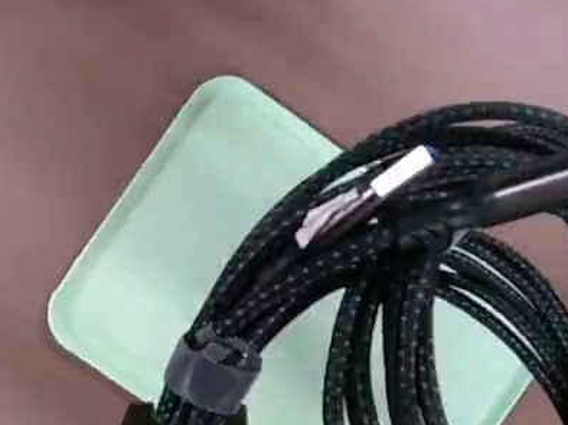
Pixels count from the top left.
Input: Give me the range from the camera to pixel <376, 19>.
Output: I'd say 49.8 cm.
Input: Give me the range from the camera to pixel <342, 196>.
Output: I'd say 12.6 cm.
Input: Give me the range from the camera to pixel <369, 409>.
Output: I'd say 14.5 cm.
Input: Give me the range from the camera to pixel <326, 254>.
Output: I'd say 12.7 cm.
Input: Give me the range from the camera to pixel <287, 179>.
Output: I'd say 48.1 cm.
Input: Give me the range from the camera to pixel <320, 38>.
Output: I'd say 48.9 cm.
